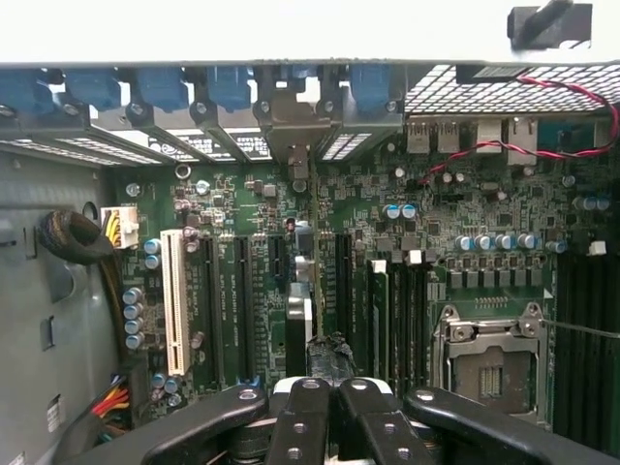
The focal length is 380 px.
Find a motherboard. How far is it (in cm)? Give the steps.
Position in the image: (427, 268)
Endpoints: (123, 266), (555, 279)
Size in the image = sqrt((555 - 123)^2 + (279 - 266)^2) = 432 px
True size: about 27.3 cm
Depth = focal length * true size / size in the image = 380 * 27.3 / 432 = 24.0 cm
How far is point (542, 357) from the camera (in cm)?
24.7
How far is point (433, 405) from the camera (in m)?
0.097
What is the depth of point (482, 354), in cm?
24.3
